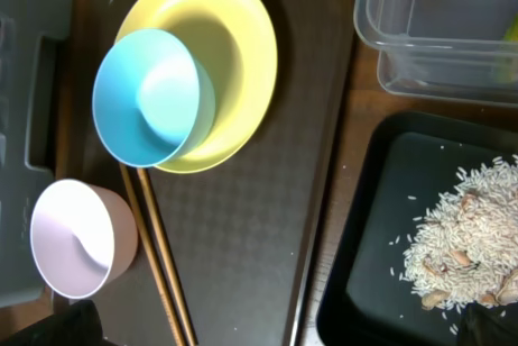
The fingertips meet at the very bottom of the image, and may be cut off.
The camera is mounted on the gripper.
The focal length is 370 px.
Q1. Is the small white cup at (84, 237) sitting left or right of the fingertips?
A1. left

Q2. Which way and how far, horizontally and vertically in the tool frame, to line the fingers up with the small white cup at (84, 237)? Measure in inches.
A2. left: 8.6 in; down: 5.4 in

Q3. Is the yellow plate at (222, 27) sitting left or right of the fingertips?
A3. left

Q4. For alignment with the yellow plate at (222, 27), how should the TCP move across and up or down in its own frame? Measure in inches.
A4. left: 2.0 in; up: 3.0 in

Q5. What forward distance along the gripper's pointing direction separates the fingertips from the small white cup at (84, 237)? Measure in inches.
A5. 11.2 in

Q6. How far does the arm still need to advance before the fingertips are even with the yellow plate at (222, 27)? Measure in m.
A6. 0.299 m

